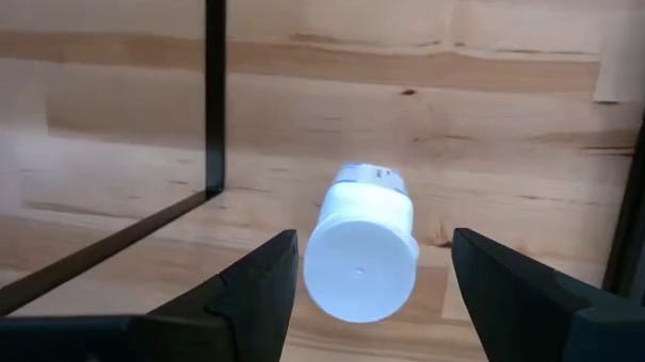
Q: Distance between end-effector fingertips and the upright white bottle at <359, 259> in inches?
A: The gap is 0.6 inches.
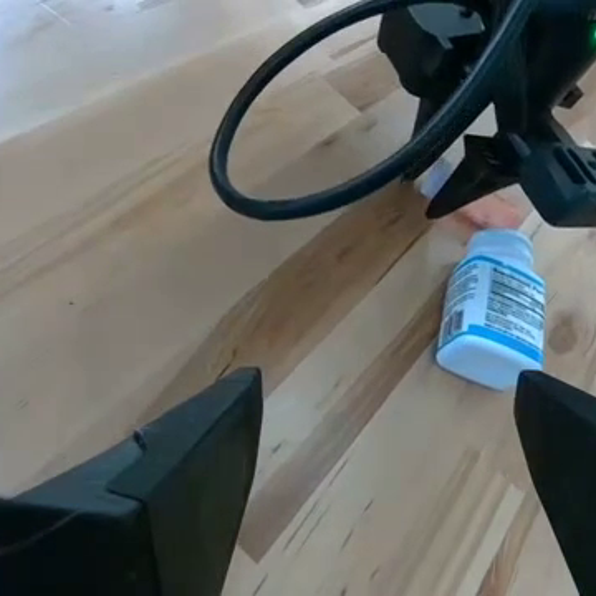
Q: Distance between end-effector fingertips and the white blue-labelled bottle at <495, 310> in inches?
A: The gap is 7.0 inches.
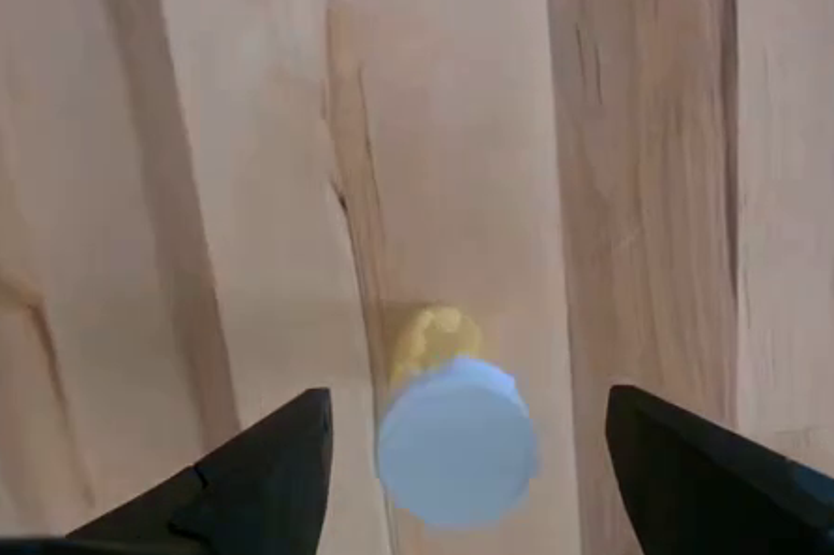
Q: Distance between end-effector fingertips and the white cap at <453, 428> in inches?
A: The gap is 0.6 inches.
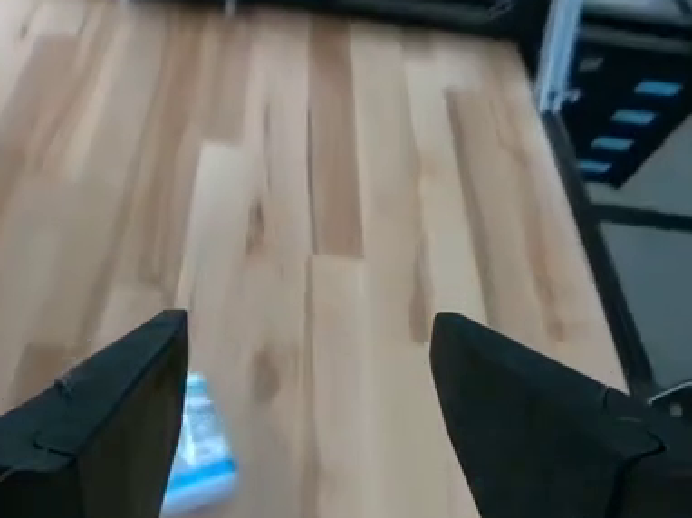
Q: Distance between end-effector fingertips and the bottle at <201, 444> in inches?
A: The gap is 8.6 inches.
